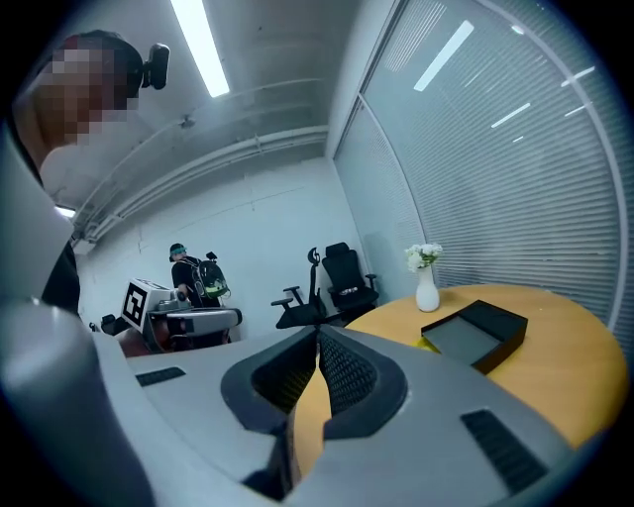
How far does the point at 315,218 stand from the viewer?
7.379 feet

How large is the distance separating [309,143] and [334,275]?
2.030 m

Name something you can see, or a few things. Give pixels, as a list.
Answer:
- black sleeve (477, 333)

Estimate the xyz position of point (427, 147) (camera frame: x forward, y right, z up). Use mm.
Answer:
(677, 668, 648)

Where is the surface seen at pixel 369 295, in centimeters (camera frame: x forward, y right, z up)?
(174.6, 63.9, -52.2)

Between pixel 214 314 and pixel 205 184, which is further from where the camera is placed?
pixel 205 184

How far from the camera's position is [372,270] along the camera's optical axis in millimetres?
1958

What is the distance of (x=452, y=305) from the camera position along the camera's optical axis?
1.680ft

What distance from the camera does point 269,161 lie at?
2.230 metres

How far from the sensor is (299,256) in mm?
2203

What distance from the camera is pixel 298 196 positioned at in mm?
2240

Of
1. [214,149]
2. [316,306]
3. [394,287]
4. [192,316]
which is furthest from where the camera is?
[214,149]

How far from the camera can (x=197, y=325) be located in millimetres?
153

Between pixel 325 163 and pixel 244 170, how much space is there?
137.1cm

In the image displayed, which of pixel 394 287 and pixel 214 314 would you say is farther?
pixel 394 287

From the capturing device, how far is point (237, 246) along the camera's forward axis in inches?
82.69

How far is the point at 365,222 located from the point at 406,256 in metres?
1.289

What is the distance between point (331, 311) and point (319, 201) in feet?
5.646
